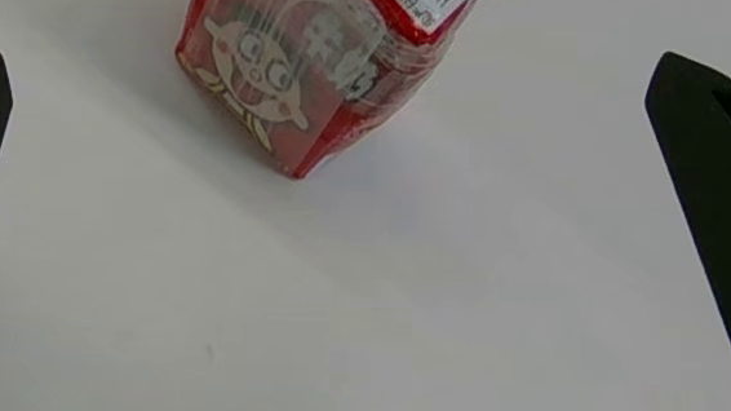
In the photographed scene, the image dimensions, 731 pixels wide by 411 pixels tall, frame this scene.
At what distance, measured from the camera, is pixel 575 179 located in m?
0.257

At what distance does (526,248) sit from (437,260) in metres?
0.028

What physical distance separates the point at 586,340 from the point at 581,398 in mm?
16

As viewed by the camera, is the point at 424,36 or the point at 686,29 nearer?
the point at 424,36

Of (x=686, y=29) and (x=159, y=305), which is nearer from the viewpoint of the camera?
(x=159, y=305)

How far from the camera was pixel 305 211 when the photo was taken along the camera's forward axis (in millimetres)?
224

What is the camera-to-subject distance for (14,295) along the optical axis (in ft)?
0.627

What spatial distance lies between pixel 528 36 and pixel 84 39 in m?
0.137

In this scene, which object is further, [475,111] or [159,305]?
[475,111]

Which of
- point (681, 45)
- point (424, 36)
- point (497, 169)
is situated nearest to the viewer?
point (424, 36)

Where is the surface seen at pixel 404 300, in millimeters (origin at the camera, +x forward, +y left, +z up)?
(226, -9, -24)

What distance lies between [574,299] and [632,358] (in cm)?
2.2

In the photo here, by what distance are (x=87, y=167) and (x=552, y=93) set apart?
14.2 cm

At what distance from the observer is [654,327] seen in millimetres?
251

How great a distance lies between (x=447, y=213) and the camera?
23.9 cm

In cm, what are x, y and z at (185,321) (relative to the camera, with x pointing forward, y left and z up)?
(20.4, 4.5, -2.8)

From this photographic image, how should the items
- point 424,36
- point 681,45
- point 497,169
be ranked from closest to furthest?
point 424,36
point 497,169
point 681,45

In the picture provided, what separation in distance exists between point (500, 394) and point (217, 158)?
0.096 meters

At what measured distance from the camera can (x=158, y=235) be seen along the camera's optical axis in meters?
0.207

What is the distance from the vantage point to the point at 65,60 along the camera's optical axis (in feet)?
0.693

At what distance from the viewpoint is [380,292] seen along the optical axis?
0.737 feet

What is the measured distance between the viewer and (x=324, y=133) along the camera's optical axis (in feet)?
0.612

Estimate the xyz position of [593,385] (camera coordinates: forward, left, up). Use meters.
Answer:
(0.239, -0.059, -0.047)
